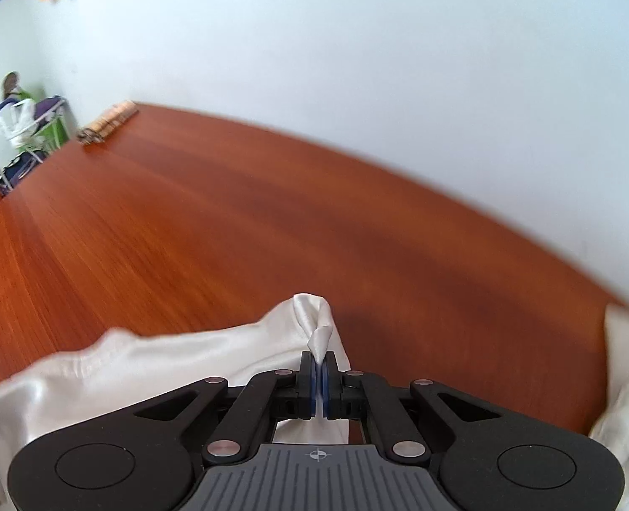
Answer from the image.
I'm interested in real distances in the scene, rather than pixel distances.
The straight-line distance between the spot at pixel <328, 79> and the spot at pixel <115, 252> is 32cm.
Along the viewing axis, the spot at pixel <130, 73> lies beyond the spot at pixel <432, 280> by 29cm.
The estimated depth of the spot at pixel <479, 321> from the camera is 24cm.
Seen from the camera, the spot at pixel <190, 469> lies at a depth of 5cm.
Depth-wise, the spot at pixel <328, 79> exceeds the spot at pixel <587, 331> by 13cm.
The camera sees the spot at pixel <115, 252> at a depth of 31cm.
Straight-line distance, the spot at pixel <479, 321> to the spot at pixel <190, 469>: 25cm.
